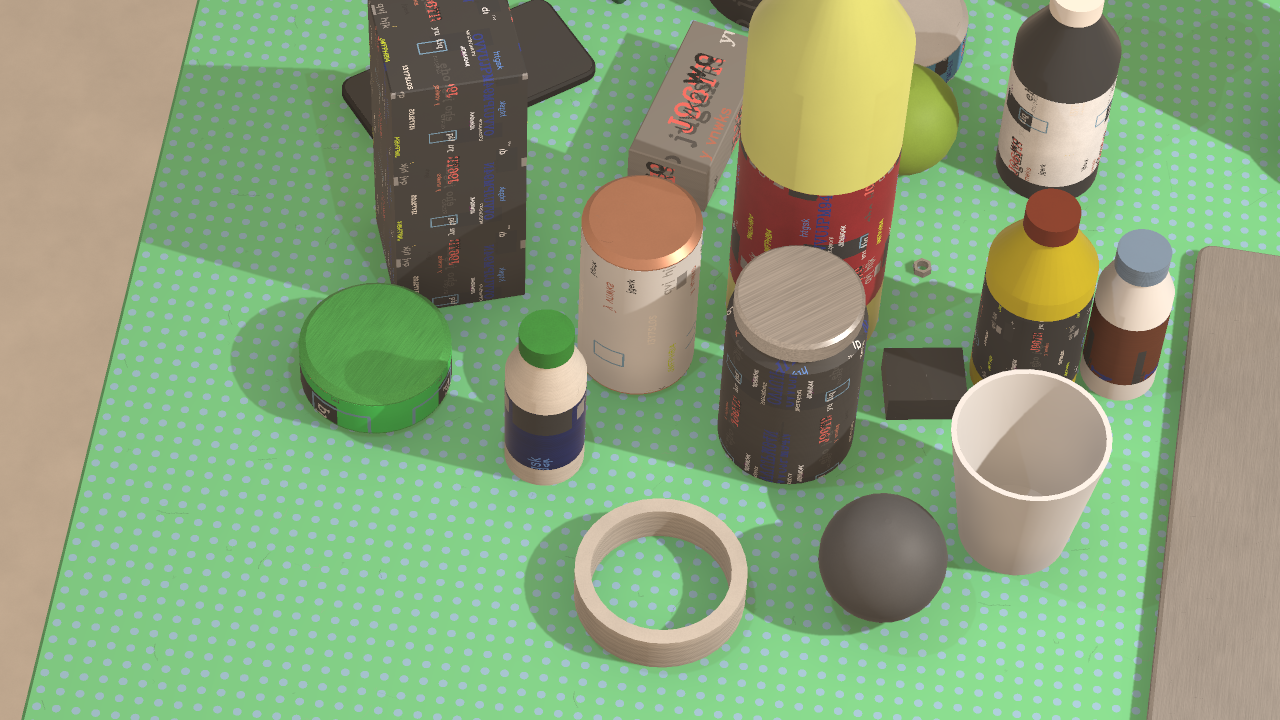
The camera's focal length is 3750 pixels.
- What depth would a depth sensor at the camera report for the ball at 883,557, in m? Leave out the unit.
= 1.97
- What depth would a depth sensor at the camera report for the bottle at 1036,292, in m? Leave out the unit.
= 2.02
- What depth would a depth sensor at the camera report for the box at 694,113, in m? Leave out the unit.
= 2.18
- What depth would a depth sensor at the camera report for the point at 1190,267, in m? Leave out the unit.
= 2.17
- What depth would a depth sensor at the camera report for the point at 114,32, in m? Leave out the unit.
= 3.38
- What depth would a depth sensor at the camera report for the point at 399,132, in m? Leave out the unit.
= 2.01
